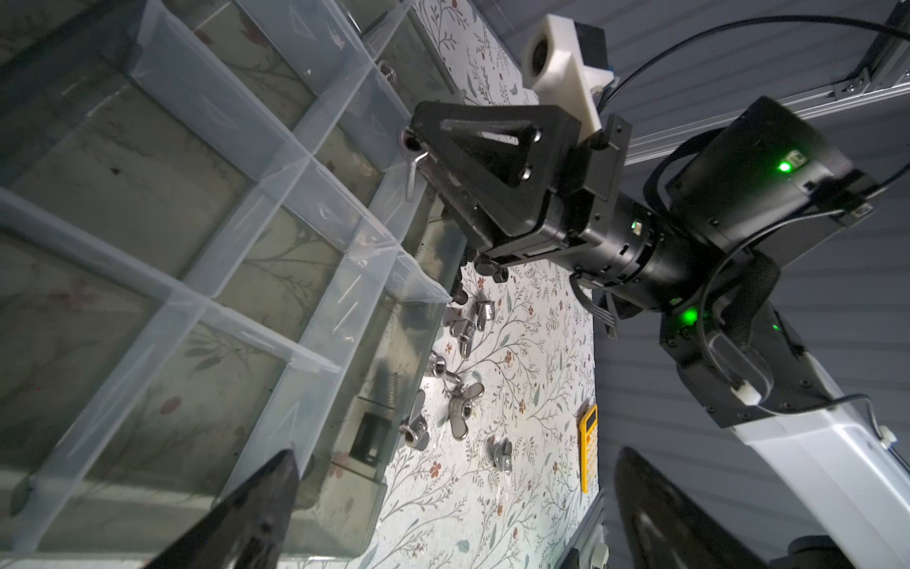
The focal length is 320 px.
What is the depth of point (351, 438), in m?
0.21
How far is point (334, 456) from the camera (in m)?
0.21
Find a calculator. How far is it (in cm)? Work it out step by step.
Position in the image: (589, 419)
Edge pixels: (588, 409), (588, 492)
Apparent size = 492 − 409 = 83 px
Real size ≈ 15.7 cm
Distance from the camera = focal length × real size ÷ apparent size = 320 × 15.7 ÷ 83 = 60.5 cm
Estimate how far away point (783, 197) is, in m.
0.16
